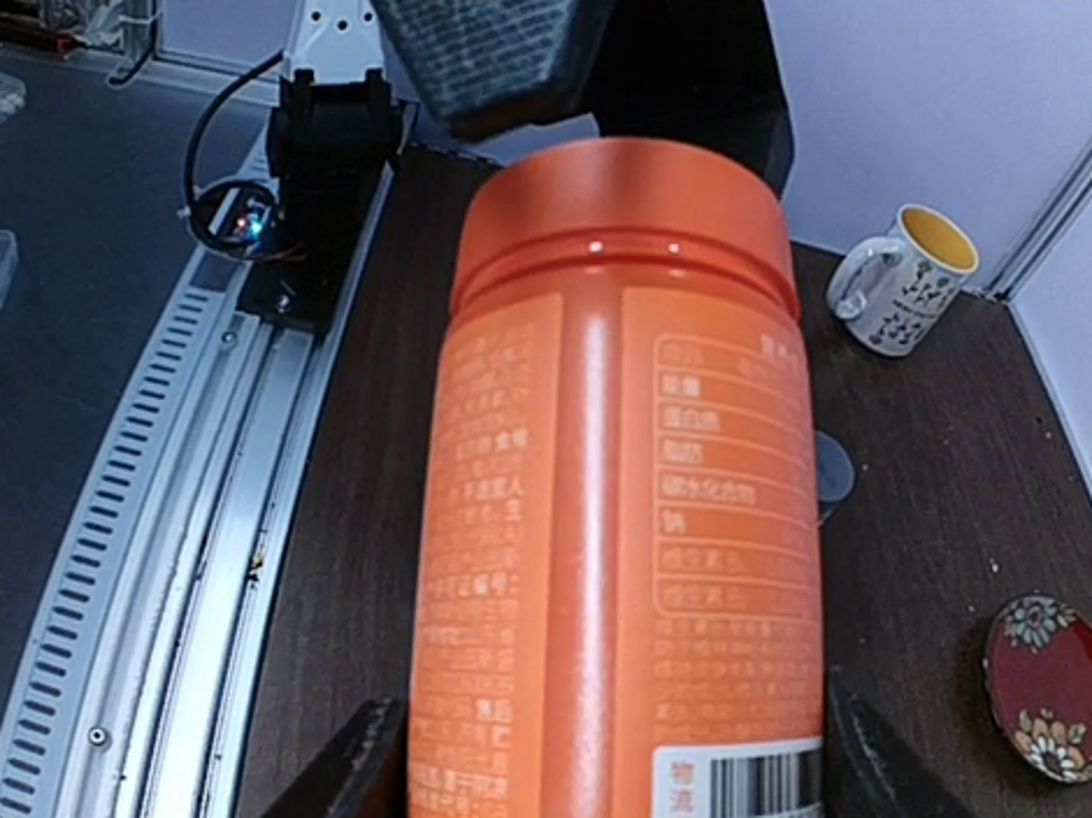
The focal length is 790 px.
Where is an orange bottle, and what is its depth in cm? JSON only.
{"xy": [621, 679], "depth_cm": 7.0}
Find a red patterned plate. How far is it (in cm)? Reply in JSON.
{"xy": [1055, 684], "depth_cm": 48.7}
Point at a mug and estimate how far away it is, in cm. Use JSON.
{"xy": [900, 282], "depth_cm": 64.9}
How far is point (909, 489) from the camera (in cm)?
59.8
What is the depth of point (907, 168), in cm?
80.6
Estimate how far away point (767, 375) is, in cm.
9.2
